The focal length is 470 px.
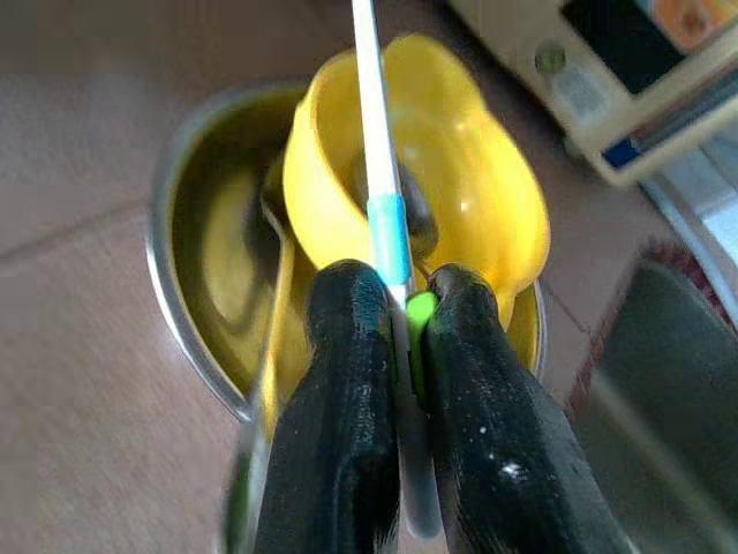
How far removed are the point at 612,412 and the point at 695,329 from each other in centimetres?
12.8

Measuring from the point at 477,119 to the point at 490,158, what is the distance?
0.065ft

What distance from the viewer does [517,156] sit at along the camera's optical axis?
0.695ft

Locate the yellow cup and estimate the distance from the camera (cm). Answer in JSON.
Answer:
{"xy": [461, 173], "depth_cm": 22.2}

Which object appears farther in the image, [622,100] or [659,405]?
[659,405]

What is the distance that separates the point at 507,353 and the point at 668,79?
0.28m

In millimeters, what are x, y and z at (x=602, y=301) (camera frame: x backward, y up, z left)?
(-304, -17, -150)

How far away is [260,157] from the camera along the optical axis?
0.19m

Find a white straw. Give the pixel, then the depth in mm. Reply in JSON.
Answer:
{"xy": [377, 150], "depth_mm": 112}

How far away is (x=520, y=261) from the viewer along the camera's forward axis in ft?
0.63

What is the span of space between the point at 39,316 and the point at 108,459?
48 mm

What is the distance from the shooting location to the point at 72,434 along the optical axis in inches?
5.23

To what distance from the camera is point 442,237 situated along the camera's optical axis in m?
0.22

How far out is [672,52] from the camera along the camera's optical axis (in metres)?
0.26

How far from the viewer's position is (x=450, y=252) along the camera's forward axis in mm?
219

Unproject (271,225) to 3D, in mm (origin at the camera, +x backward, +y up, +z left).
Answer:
(-183, 20, 39)

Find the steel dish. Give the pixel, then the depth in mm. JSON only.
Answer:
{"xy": [190, 289], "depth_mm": 154}

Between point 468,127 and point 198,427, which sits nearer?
point 198,427

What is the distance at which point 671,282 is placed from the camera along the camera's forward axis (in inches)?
15.61

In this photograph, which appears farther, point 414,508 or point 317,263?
point 317,263
